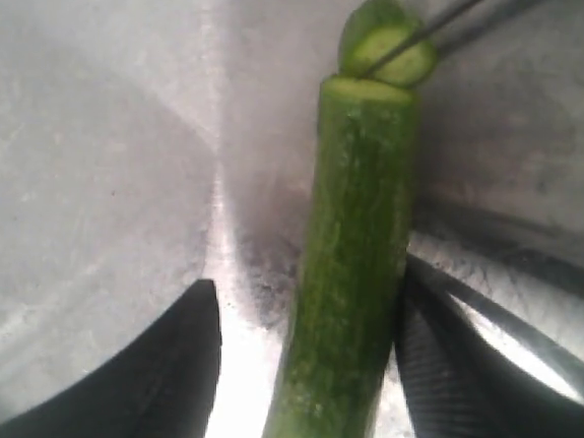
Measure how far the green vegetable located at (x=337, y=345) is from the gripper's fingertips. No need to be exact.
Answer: 2 cm
